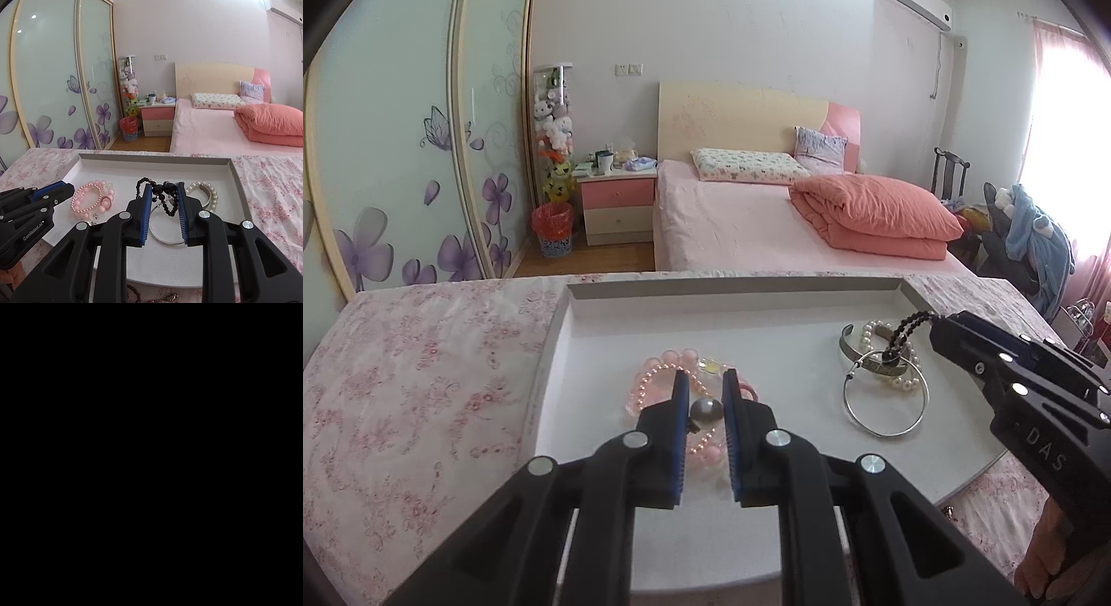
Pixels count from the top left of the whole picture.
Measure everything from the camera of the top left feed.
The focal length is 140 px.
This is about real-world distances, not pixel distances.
the point at (96, 107) ↔ the point at (243, 69) distance	2.05m
measured depth of the point at (169, 87)	1.94m
the point at (229, 218) distance to camera	0.17m
the point at (158, 97) depth (from camera)	1.90m
